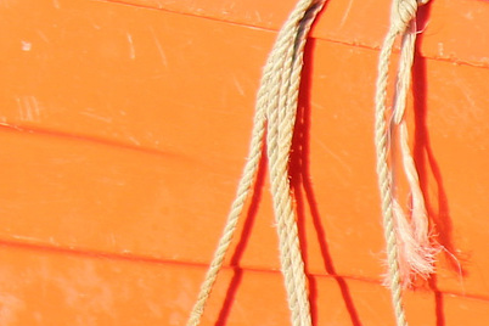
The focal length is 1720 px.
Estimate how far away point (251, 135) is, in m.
1.267
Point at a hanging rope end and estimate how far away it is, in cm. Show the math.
Location: (414, 245)
Endpoints: (395, 200), (419, 280)
Span in pixels = √((419 - 395)² + (280 - 200)²) = 84 px
Physical span ≈ 6.2 cm
Distance = focal length × physical span / span in pixels = 1720 × 6.2 / 84 = 127.0 cm
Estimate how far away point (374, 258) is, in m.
1.303
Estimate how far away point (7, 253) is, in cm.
135.9
